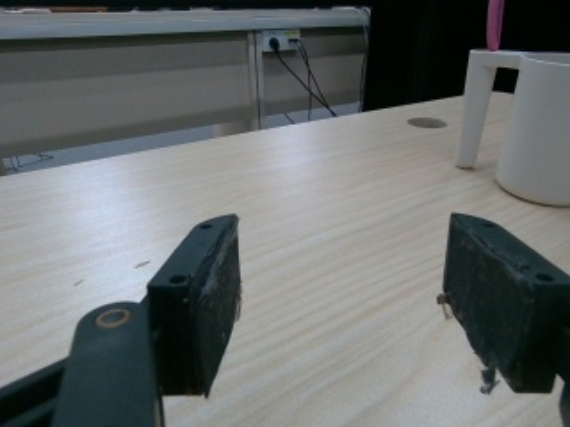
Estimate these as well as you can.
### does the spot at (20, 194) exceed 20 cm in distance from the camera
yes

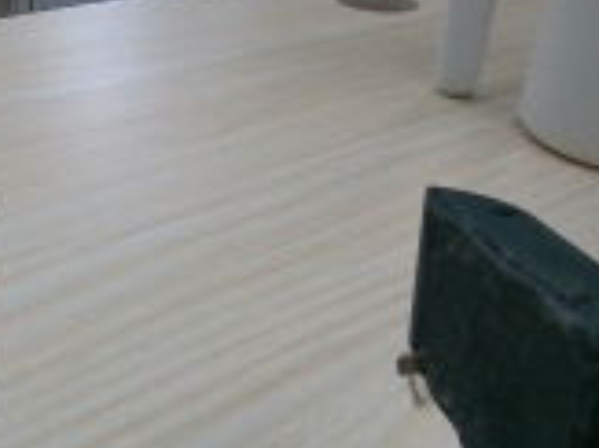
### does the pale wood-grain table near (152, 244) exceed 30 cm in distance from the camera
no

